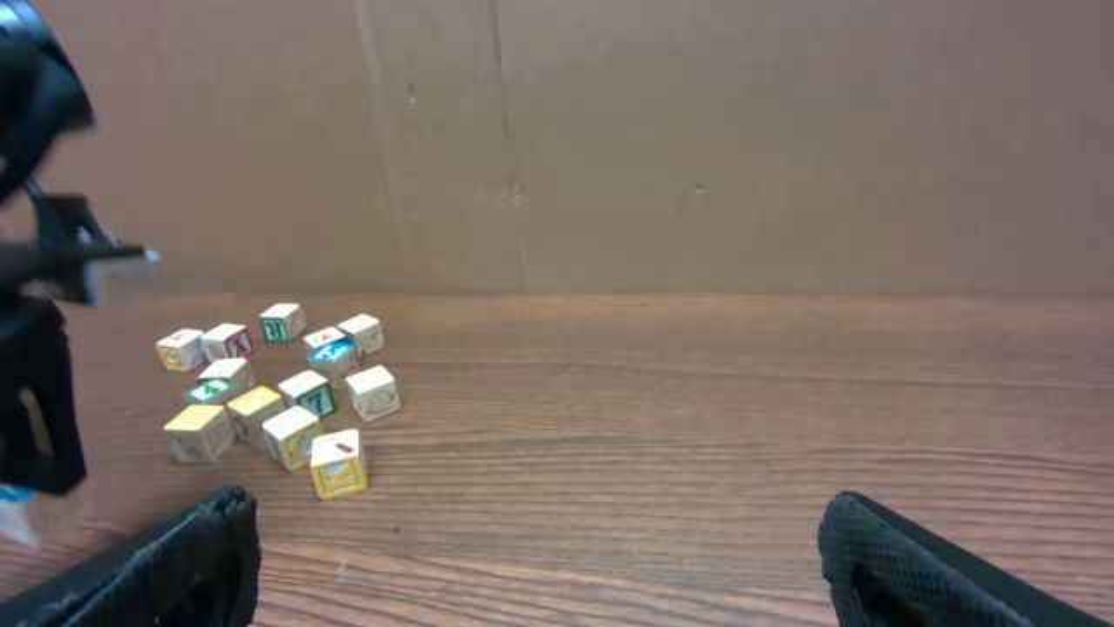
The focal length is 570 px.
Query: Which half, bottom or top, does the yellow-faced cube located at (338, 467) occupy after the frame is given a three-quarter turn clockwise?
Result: Bottom
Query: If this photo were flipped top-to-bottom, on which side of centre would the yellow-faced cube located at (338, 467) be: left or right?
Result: Left
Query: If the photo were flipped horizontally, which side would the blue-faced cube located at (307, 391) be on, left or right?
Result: Right
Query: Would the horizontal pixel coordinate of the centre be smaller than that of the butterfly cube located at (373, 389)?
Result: No
